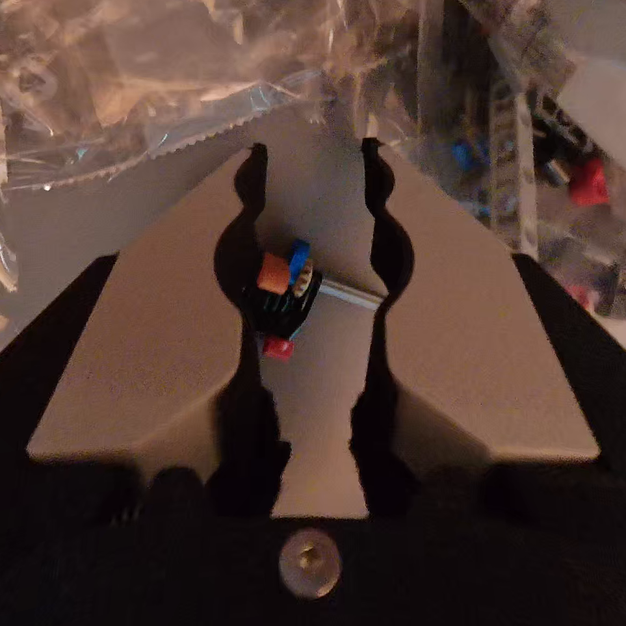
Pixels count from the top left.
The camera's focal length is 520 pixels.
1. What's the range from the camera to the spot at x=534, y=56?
Looks like 11.4cm.
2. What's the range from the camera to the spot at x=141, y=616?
Looks like 5.3cm.
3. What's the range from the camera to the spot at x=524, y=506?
Looks like 6.4cm.
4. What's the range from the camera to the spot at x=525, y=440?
Looks like 6.9cm.
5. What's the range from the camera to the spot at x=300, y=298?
Looks like 17.0cm.
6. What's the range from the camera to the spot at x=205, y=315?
Looks like 8.3cm.
